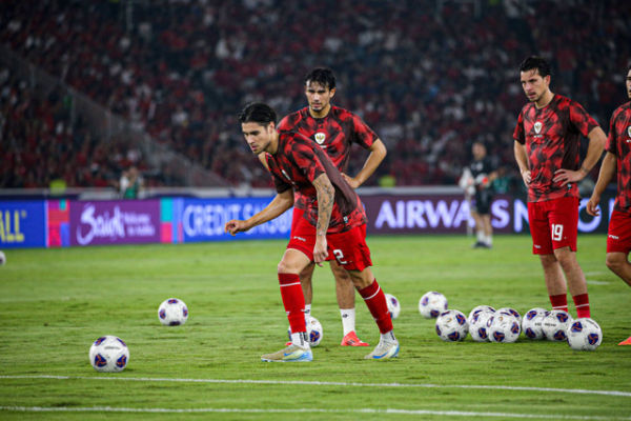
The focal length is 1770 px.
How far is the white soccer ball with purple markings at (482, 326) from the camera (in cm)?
1781.2
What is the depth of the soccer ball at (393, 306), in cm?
2162.5
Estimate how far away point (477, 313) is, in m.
18.297
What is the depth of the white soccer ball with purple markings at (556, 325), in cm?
1771.9
